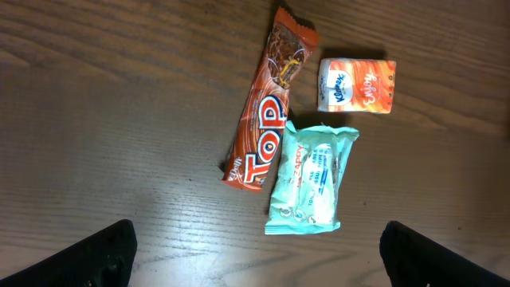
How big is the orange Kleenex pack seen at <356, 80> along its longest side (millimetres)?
75
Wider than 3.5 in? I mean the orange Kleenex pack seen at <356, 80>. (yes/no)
No.
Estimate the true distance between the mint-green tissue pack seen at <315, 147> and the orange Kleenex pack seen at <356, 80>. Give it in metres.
0.074
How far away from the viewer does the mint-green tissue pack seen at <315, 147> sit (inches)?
10.0
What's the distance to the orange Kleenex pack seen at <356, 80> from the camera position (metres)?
0.246
